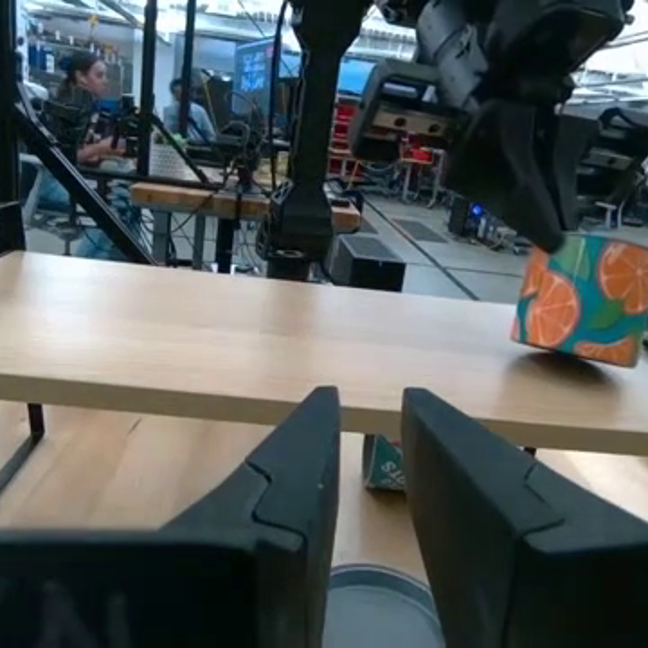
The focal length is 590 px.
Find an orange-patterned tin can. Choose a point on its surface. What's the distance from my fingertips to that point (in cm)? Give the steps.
Where the fingertips would meet: pixel (369, 423), depth ≈ 10.9 cm
Orange-patterned tin can: pixel (587, 299), depth ≈ 28.5 cm
Ahead = object depth - fingertip depth = 28.5 - 10.9 = 17.6 cm
Right of the fingertips ≈ 12.3 cm
Down from the fingertips ≈ -3.0 cm
Total distance = √(ahead² + right² + down²) = √(17.6² + 12.3² + (-3.0)²) = 21.7 cm
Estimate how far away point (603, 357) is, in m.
0.291
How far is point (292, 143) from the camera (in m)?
0.720
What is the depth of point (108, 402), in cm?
23.6
